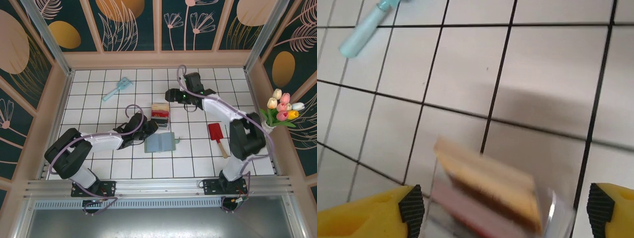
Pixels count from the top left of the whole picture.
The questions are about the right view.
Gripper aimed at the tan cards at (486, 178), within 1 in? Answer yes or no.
no
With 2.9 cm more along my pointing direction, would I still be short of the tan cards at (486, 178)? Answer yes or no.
yes
